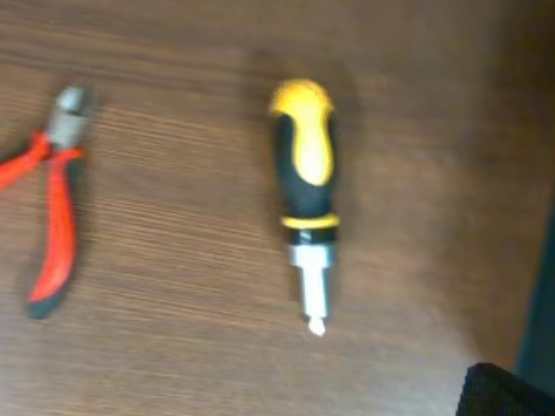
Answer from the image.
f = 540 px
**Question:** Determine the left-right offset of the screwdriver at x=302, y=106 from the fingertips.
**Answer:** 4.1 cm right

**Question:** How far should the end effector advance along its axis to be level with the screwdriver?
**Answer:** 16.3 cm

